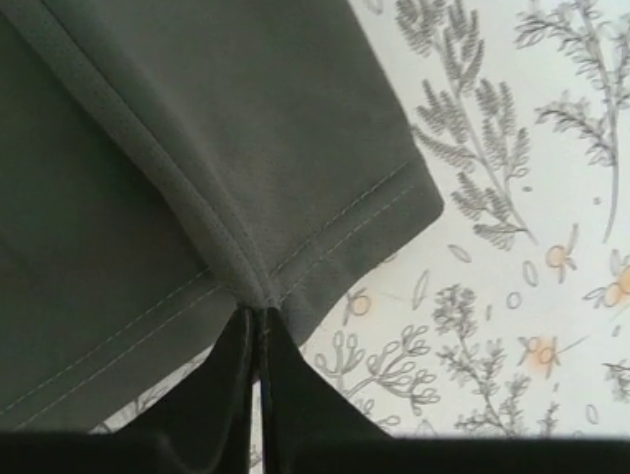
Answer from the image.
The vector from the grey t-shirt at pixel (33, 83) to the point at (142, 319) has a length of 7.0 centimetres.
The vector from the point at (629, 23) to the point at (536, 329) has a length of 11.3 centimetres.
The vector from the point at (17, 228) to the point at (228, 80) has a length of 6.6 centimetres.
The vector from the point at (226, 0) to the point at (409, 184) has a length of 7.5 centimetres.
